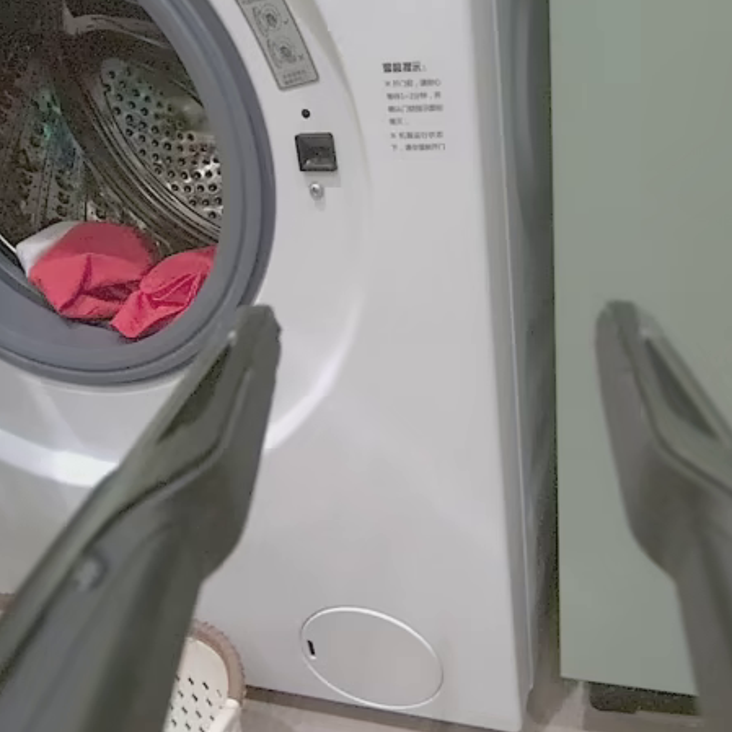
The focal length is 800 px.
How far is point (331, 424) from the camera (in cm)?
52.9
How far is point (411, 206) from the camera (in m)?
0.45
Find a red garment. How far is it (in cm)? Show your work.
Location: (87, 271)
Endpoints: (55, 308), (134, 230)
Size in pixels = sqrt((134 - 55)^2 + (308 - 230)^2) = 111 px
True size ≈ 8.7 cm
Depth = focal length * true size / size in pixels = 800 * 8.7 / 111 = 62.7 cm
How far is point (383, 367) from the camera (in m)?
0.50
